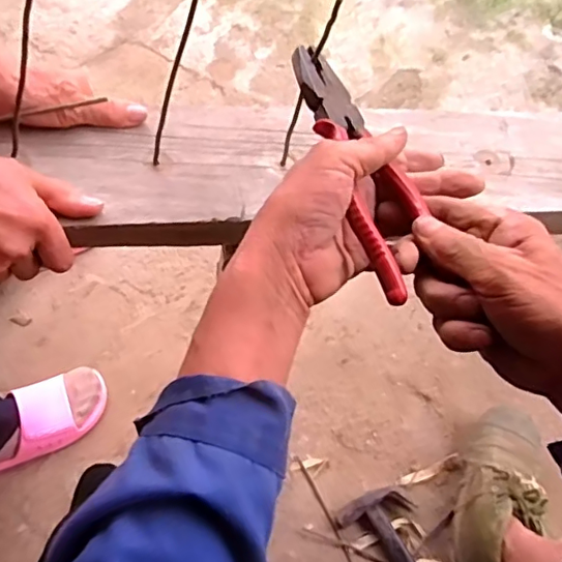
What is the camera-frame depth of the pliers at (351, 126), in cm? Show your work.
Opposite edges: (291, 57), (405, 287)
Actual span parallel to the image plane ≈ 16.4 cm
Span in the image = √((405 - 291)² + (287 - 57)²) = 257 px
Focal length ≈ 580 px
Distance = focal length × actual span / span in the image = 580 × 16.4 / 257 = 37.0 cm
